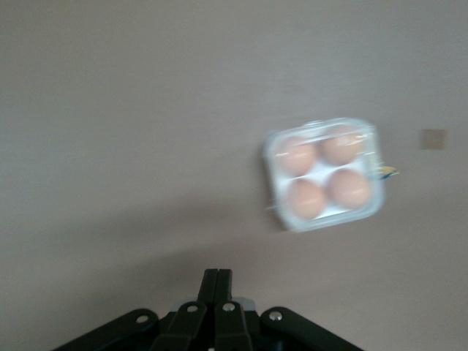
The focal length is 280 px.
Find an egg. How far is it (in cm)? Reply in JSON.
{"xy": [349, 191], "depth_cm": 26.9}
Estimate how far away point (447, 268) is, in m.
0.335
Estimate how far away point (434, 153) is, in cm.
32.1
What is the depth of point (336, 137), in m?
0.261
